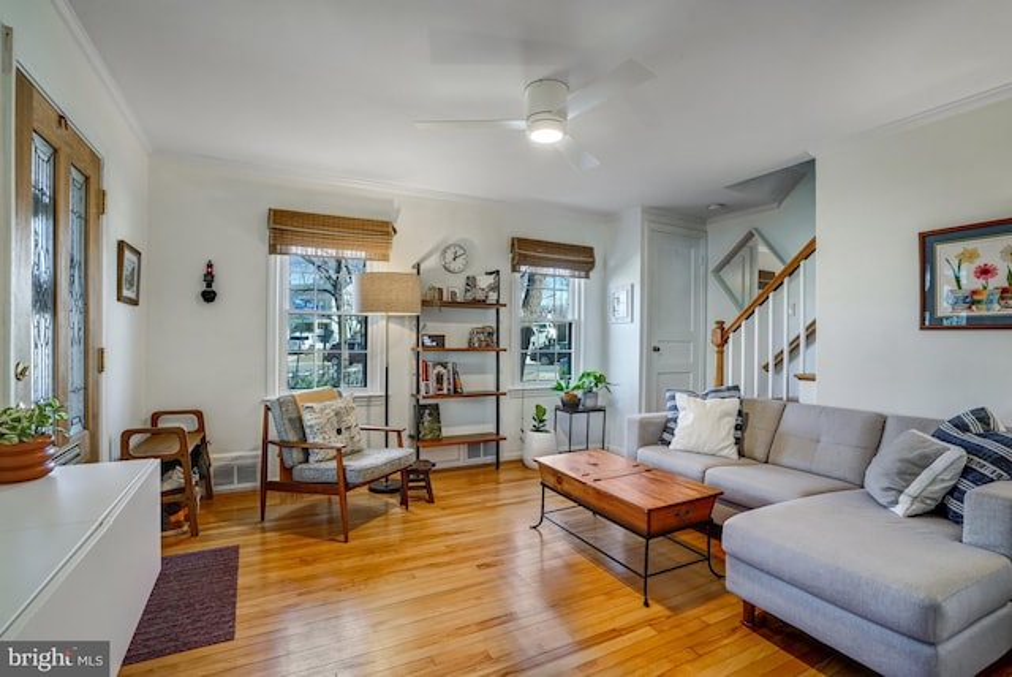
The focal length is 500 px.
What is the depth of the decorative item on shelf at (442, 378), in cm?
446.5
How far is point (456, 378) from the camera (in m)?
4.551
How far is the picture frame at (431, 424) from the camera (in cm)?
440.2
